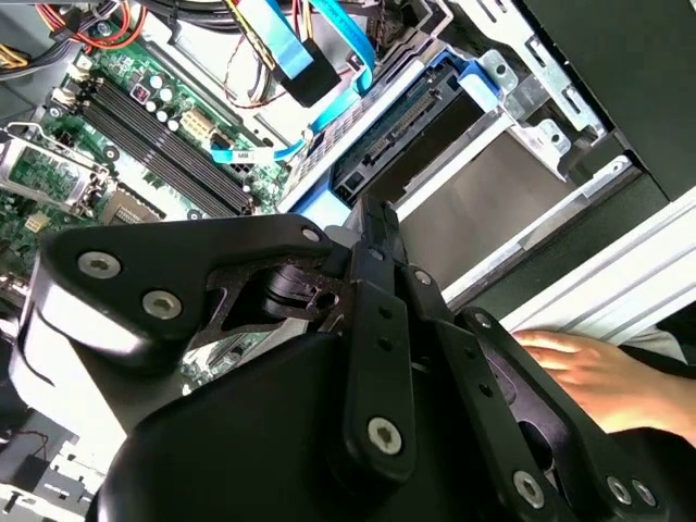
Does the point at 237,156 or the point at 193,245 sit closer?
the point at 193,245

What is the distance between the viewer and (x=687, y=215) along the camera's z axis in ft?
1.172

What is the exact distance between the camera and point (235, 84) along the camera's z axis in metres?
0.303

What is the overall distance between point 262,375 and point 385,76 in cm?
18.3

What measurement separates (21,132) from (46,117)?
0.066ft

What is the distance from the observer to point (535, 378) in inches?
4.16

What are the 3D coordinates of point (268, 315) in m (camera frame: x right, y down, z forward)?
(-0.020, 0.015, 0.110)

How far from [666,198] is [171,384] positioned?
0.185 metres

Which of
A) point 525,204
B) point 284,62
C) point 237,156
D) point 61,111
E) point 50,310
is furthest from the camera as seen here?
point 61,111

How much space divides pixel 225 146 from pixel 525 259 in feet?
0.729

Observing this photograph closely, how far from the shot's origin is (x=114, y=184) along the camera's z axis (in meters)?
0.334

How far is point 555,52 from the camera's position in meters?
0.146

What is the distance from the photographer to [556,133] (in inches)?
6.64

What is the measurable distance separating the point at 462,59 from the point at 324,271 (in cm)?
10.4

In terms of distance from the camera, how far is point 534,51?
0.144 m

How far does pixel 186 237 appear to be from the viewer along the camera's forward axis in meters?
0.089

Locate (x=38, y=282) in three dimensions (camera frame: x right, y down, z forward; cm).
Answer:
(-4.9, 0.4, 6.8)

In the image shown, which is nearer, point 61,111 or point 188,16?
point 188,16

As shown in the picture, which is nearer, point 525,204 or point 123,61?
point 525,204

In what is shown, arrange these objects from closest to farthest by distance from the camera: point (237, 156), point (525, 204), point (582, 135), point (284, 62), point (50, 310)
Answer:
point (50, 310), point (284, 62), point (582, 135), point (525, 204), point (237, 156)

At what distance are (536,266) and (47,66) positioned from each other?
32.6cm

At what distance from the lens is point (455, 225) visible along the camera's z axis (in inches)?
11.00

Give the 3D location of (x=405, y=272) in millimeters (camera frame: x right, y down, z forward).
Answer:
(17, 4, 128)
